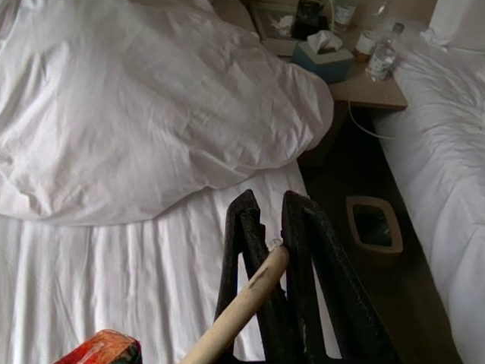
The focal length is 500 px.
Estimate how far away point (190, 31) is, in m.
0.942
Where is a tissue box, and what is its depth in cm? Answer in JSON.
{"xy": [330, 64], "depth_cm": 147.9}
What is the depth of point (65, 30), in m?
0.809
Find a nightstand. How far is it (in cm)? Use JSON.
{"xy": [377, 95], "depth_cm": 157.1}
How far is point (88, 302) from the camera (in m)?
0.843
